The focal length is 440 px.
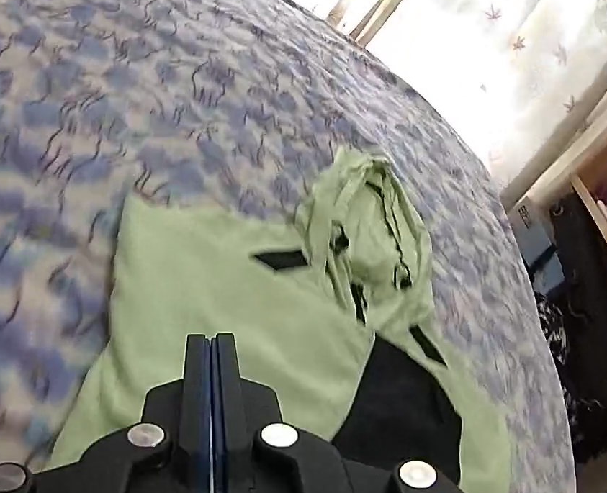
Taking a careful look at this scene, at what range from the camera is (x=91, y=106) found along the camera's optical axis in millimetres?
444

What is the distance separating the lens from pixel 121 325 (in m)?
0.301

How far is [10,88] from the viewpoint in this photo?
37.8cm

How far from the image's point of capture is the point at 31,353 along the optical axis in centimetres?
26.0

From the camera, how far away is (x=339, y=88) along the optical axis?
2.946ft

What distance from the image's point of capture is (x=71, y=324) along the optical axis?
296 mm

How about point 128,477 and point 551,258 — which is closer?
point 128,477

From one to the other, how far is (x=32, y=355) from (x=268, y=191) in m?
0.356

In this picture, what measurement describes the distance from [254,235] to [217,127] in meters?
0.181

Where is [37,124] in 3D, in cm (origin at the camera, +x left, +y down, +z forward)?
(26.6, -12.7, 38.2)

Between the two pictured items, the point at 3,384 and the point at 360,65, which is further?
the point at 360,65

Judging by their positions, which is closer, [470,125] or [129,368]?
[129,368]

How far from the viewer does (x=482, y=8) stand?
1.180 meters

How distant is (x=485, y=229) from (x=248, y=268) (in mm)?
728

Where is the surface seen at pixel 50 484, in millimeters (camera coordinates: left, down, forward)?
(41, 43, 60)

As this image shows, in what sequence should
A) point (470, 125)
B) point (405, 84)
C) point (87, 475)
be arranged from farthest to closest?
point (470, 125) → point (405, 84) → point (87, 475)

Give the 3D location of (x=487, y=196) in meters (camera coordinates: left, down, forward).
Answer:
(-0.509, -0.131, 1.140)

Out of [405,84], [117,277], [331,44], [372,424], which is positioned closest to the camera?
[117,277]

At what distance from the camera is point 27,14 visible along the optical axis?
44.6cm

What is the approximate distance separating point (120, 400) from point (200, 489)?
0.776 ft

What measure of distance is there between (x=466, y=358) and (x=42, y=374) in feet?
1.952

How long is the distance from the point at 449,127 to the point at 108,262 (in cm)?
119.3

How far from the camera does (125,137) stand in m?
0.454
